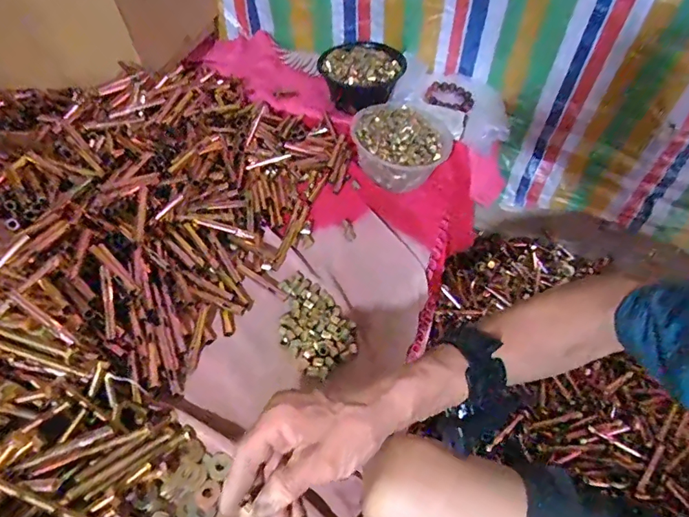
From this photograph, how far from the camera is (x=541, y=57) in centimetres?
86.6

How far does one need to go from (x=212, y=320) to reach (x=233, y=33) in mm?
731

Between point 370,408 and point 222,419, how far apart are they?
0.233m

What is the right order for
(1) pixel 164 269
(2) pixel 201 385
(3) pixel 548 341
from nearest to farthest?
(3) pixel 548 341, (2) pixel 201 385, (1) pixel 164 269

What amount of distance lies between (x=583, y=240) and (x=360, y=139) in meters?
0.756

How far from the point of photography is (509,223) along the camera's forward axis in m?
1.203

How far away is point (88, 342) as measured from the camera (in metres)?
0.494

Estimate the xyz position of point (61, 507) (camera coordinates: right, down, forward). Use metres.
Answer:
(-0.242, 0.213, 0.392)

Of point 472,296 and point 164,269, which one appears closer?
point 164,269

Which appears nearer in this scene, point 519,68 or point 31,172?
point 31,172

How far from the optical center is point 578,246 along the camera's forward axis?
120.2 centimetres

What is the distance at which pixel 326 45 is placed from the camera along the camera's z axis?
97.9 centimetres

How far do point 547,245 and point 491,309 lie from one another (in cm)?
30.7

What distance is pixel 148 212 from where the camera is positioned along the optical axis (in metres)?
0.617

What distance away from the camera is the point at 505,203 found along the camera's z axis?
45.38 inches

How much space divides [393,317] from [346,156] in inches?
11.35

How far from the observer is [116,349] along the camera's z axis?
1.676ft

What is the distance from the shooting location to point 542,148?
102.5cm

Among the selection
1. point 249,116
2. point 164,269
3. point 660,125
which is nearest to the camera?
point 164,269

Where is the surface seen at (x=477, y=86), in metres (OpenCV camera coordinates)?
(0.284, -0.367, 0.983)

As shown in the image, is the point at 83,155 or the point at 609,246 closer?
the point at 83,155

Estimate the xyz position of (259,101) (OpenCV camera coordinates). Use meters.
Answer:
(-0.163, -0.300, 0.879)

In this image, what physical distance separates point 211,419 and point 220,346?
88 mm
